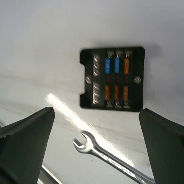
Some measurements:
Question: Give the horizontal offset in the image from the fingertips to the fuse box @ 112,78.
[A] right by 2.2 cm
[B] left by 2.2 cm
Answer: A

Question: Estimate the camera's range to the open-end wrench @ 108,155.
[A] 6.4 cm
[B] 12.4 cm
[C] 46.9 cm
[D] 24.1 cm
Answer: D

